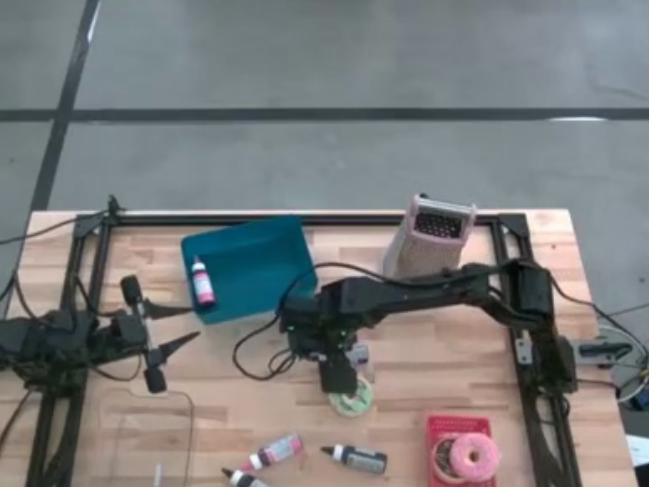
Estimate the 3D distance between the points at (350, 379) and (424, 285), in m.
0.257
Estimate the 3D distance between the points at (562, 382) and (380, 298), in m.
0.382
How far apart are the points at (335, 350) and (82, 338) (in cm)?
41.7
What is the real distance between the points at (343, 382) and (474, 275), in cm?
31.8
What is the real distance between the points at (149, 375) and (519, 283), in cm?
54.8
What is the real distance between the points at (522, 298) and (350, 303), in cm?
23.4
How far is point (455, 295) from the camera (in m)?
0.711
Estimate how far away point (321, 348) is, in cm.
92.2
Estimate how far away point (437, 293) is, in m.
0.725
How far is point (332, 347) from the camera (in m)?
0.923
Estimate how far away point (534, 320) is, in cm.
69.9
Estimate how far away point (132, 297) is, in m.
0.826
